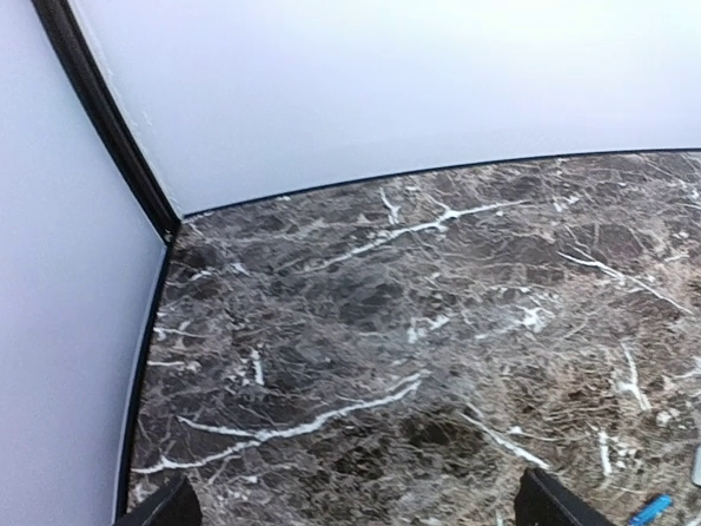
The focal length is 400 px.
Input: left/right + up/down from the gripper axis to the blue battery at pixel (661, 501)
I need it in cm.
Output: right 24.6, down 16.2
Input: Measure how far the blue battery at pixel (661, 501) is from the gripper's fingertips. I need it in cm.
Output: 30.3
